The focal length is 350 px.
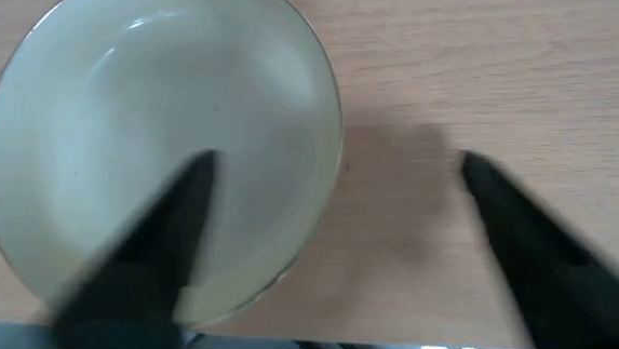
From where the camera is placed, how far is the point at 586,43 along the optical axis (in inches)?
4.84

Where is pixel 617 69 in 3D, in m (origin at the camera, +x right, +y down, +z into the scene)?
(0.107, -0.037, 0.120)

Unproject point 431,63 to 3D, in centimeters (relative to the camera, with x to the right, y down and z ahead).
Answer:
(4.5, -4.1, 12.9)

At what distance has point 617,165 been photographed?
0.12m

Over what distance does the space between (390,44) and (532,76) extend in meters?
0.05

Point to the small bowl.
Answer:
(156,102)

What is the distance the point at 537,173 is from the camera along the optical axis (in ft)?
0.41

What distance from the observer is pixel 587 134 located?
119 mm

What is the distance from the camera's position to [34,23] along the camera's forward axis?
0.500 ft

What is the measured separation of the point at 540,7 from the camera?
12.7cm

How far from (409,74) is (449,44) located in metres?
0.02

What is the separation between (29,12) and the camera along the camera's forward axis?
15.3cm

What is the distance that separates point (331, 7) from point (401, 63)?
0.04 m

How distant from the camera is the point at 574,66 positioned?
0.12m

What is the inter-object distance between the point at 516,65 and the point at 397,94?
0.04 metres
